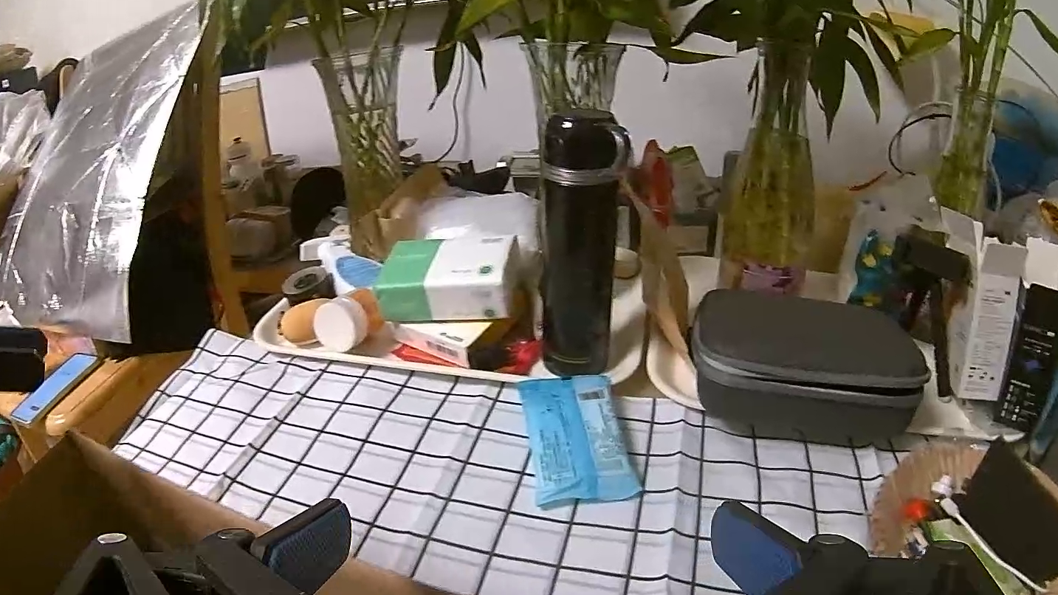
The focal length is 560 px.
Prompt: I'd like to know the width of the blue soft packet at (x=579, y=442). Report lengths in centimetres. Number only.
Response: 7.6

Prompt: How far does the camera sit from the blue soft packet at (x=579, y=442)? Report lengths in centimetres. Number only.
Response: 43.0

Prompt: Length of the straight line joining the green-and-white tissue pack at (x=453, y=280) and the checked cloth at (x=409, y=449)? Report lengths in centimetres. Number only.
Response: 16.2

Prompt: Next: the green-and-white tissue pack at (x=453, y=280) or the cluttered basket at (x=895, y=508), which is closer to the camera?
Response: cluttered basket

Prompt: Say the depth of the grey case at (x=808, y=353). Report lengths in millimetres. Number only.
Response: 406

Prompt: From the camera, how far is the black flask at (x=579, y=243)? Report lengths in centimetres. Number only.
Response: 44.5

